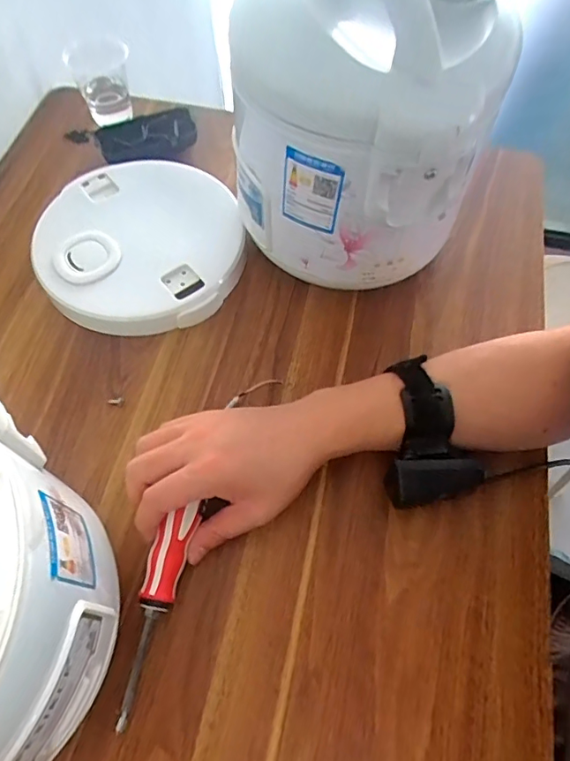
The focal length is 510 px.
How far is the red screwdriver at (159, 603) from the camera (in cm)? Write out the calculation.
Opposite edges: (223, 499), (115, 731)
Real size across the view ≈ 17.6 cm
Size in the image = √((223 − 115)² + (731 − 499)²) = 256 px
Depth = focal length × real size / size in the image = 510 × 17.6 / 256 = 35.1 cm
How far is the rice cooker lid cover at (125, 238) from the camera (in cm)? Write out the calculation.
Opposite edges: (31, 247), (245, 247)
Real size across the view ≈ 21.5 cm
Size in the image = 245 − 31 = 214 px
Depth = focal length × real size / size in the image = 510 × 21.5 / 214 = 51.2 cm
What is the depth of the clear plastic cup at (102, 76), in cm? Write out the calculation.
Opposite edges: (99, 37), (99, 126)
Real size across the view ≈ 10.7 cm
Size in the image = 126 − 37 = 89 px
Depth = focal length × real size / size in the image = 510 × 10.7 / 89 = 61.3 cm
